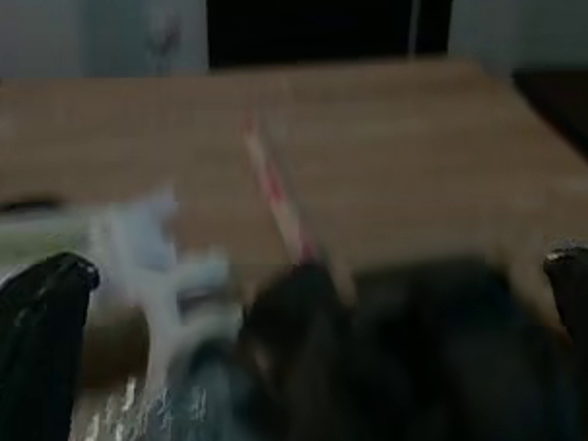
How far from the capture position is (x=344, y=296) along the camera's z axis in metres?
0.252

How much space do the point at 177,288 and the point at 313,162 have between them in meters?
0.222

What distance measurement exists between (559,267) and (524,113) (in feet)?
1.586

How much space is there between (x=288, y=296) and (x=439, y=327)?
53 millimetres

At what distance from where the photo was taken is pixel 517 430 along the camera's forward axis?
0.631 feet

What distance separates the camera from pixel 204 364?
264 mm

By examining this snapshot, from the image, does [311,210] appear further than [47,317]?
Yes

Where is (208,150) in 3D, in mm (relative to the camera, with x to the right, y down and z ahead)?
(-56, -46, 513)

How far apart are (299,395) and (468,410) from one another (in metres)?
0.055

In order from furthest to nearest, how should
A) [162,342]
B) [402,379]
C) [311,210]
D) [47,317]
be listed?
1. [311,210]
2. [162,342]
3. [402,379]
4. [47,317]

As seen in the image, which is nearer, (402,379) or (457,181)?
(402,379)

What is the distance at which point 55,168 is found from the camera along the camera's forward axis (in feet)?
1.606

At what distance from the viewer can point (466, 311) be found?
8.25 inches

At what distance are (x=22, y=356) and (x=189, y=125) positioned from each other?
0.475 m

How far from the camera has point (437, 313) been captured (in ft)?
0.695

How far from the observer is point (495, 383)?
0.197 meters

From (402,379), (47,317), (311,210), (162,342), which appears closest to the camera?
(47,317)

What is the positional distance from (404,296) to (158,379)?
0.290 feet

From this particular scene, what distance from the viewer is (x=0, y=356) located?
0.257 ft

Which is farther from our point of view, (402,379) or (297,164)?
(297,164)

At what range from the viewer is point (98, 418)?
24.2 cm

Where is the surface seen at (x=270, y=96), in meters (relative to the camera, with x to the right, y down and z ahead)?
(-0.017, -0.094, 0.592)

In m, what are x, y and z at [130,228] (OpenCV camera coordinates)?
(-0.074, 0.003, 0.356)
